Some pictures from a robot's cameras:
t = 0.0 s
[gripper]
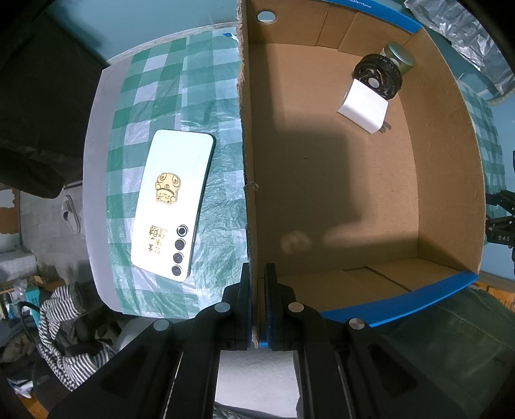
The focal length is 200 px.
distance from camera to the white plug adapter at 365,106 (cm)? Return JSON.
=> {"value_cm": 16.6}
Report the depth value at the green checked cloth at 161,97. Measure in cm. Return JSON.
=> {"value_cm": 19.2}
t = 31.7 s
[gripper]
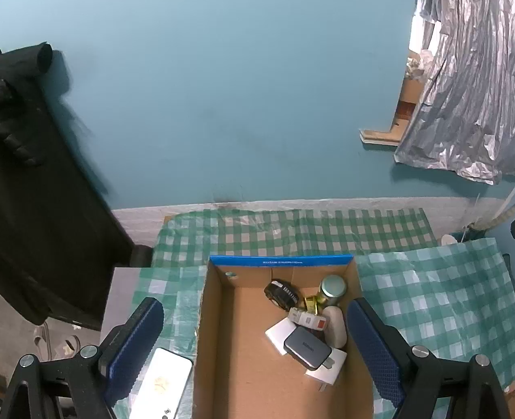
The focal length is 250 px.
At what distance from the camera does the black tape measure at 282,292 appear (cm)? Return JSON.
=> {"value_cm": 37.8}
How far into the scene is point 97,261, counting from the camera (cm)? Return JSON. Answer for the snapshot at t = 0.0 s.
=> {"value_cm": 19.8}
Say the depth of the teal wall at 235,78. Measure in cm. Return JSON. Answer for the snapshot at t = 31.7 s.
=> {"value_cm": 59.7}
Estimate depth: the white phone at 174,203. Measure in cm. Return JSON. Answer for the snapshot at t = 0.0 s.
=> {"value_cm": 19.3}
